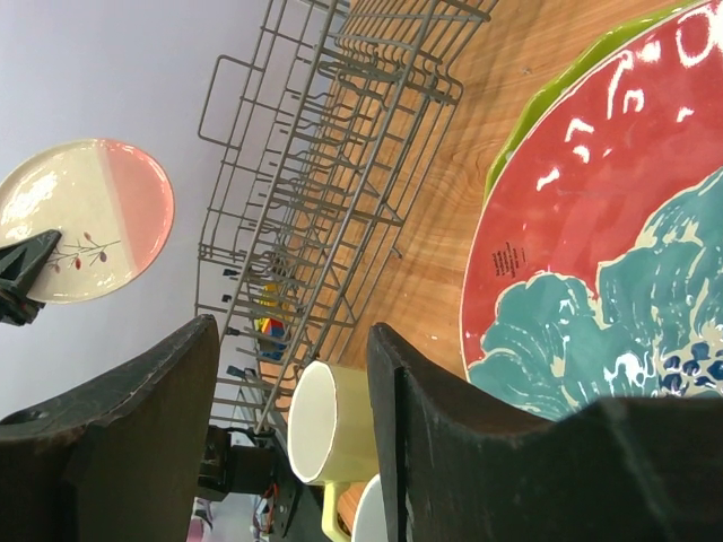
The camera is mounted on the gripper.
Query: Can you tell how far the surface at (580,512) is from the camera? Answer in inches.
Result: Estimated at 1.4 inches.
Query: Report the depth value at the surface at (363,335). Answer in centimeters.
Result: Estimated at 53.6 centimeters.
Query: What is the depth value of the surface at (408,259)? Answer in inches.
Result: I'd estimate 19.4 inches.
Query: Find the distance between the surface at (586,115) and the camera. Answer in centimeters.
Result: The surface at (586,115) sits about 25.4 centimeters away.
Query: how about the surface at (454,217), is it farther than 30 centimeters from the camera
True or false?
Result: True.
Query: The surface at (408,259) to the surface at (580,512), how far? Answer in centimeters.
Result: About 45.8 centimeters.
